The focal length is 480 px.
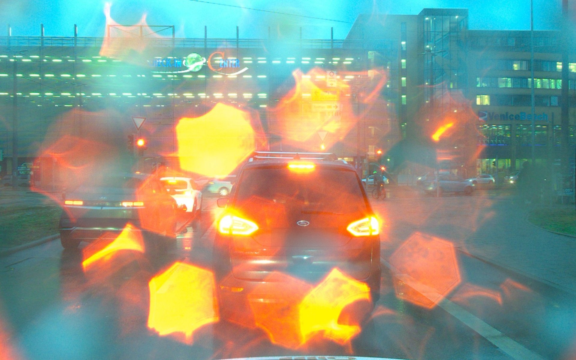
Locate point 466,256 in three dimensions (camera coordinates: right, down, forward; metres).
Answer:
(3.32, 1.45, 9.26)

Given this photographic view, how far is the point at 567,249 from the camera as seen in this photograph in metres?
9.22

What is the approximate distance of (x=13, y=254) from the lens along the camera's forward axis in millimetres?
9197

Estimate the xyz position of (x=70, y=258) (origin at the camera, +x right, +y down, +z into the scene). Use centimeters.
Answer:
(-434, 150, 945)

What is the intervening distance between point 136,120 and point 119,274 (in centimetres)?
1712

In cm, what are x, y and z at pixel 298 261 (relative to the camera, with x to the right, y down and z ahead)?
(5, 77, 466)

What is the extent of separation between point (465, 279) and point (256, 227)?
176 inches

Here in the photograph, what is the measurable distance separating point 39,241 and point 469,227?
35.0ft

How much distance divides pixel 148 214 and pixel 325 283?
6143 millimetres

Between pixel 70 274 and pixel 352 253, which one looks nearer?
pixel 352 253

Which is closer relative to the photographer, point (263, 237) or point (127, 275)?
point (263, 237)

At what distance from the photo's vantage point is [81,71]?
3138 inches

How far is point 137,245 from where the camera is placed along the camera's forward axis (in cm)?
981

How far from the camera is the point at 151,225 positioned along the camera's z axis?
985 cm

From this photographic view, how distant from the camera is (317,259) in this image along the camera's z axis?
15.3ft

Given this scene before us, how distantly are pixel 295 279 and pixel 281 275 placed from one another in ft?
0.46

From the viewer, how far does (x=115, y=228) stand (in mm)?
9701

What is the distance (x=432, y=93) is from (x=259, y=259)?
43.3 m

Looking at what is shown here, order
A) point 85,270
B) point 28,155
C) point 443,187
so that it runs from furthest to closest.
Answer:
point 28,155
point 443,187
point 85,270

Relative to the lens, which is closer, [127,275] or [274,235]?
[274,235]

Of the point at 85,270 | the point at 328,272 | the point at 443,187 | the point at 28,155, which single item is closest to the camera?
the point at 328,272

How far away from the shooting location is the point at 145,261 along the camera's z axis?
9576mm

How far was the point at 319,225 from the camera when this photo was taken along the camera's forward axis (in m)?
4.71
